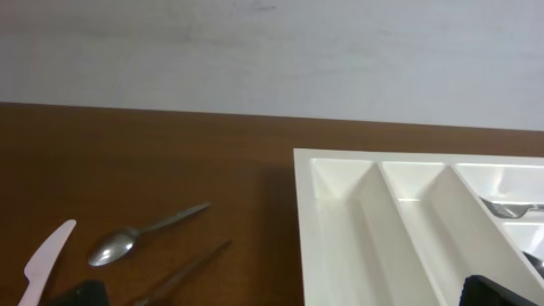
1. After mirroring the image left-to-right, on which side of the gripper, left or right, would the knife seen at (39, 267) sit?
right
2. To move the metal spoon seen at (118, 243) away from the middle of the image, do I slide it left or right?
left
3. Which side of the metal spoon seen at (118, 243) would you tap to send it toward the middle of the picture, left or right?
left
